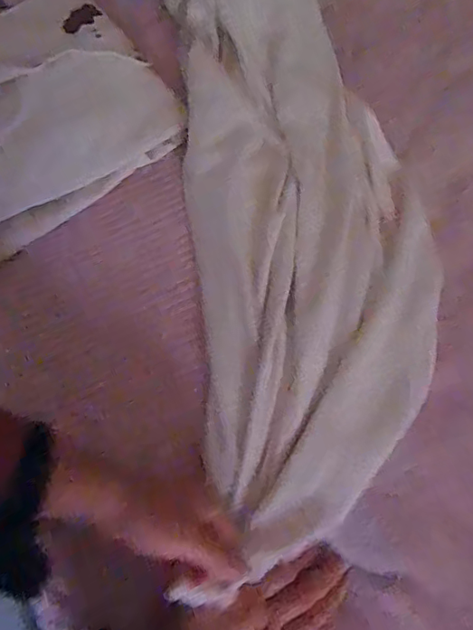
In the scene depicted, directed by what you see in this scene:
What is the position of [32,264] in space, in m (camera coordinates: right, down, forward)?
(-0.222, -0.057, 0.538)

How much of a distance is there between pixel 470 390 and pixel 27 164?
521mm

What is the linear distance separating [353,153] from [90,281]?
0.32 m

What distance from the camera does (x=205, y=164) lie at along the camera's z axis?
55.7 cm

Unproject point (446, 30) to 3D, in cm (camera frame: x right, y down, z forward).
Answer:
(27.9, -38.4, 67.3)

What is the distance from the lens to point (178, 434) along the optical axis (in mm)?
496

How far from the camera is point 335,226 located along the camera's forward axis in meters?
0.54

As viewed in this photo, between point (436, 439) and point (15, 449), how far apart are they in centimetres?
39.0

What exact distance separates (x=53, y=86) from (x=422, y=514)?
0.58m

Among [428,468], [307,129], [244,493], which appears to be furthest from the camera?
[307,129]

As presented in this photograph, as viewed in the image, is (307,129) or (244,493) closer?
(244,493)

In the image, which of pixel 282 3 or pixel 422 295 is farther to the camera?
pixel 282 3

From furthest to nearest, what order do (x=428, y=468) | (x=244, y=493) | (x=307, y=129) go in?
(x=307, y=129) → (x=428, y=468) → (x=244, y=493)

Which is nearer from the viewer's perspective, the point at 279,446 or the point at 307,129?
the point at 279,446

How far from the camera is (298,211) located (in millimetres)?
534

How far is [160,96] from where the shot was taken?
58.4cm

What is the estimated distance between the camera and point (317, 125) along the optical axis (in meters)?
0.57

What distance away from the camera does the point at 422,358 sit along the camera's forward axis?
51.3 centimetres

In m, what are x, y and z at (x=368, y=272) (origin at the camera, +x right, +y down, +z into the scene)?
(0.130, -0.047, 0.531)

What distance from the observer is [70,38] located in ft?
1.90

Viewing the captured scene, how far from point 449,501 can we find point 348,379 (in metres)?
0.14

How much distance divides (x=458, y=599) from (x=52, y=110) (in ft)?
2.04

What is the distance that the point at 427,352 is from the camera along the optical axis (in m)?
0.51
